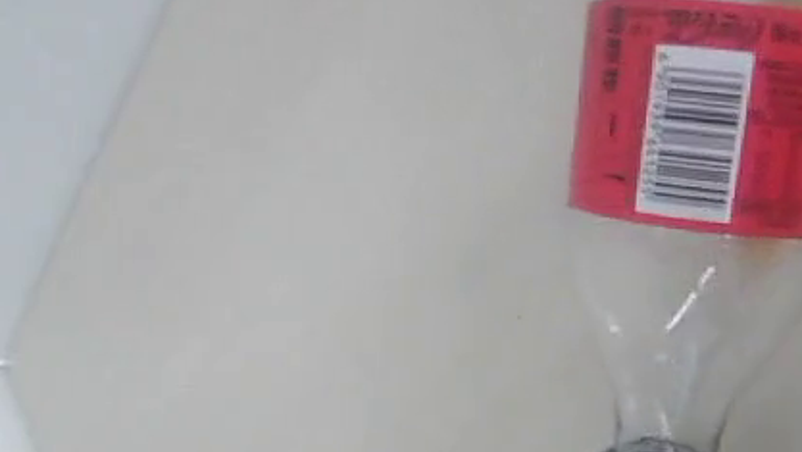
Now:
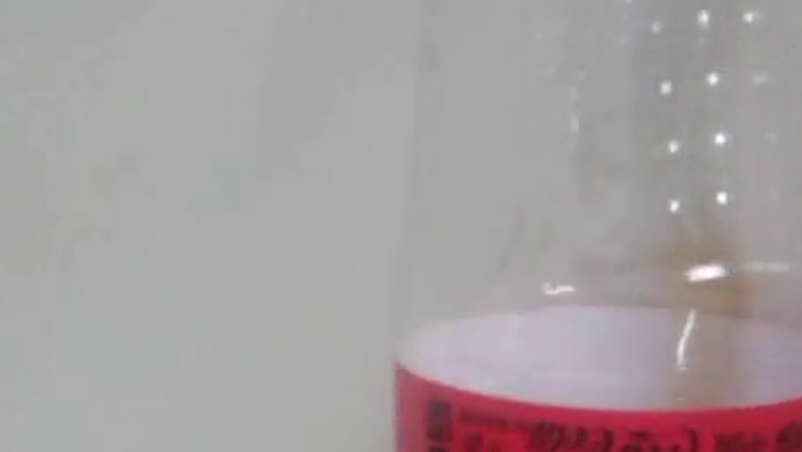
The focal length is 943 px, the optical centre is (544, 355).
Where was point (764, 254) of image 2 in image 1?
out of view
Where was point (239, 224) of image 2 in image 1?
[460, 3]
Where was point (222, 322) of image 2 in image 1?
[438, 78]
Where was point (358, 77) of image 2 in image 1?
out of view
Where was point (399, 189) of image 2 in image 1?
out of view
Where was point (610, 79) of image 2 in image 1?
out of view
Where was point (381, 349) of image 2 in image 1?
[556, 85]
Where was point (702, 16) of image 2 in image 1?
out of view
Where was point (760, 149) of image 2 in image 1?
out of view
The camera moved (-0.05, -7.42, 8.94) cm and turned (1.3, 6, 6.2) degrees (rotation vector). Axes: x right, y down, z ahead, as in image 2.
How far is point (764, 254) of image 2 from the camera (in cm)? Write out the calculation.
Match in image 1: out of view, so can't triangulate
Estimated depth ≈ 15.5 cm
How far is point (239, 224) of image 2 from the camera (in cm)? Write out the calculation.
Match in image 1: (460, 3)
Lens distortion: small
Corrected for the turn = (460, 3) rotated by (-1.3, -6, -6.2) degrees = (323, 38)
Parallax in y = 38 - 224 = -186 px
Pixels from centre = 38 - 355 = -317 px
Depth = (focal length × move down - pixels from centre × move ahead) / parallax = (943 × (-7.42) - (-317) × 8.94) / (-186) = (-6997.06 - (-2833.98)) / (-186) = -4163.08 / (-186) = 22.4 cm
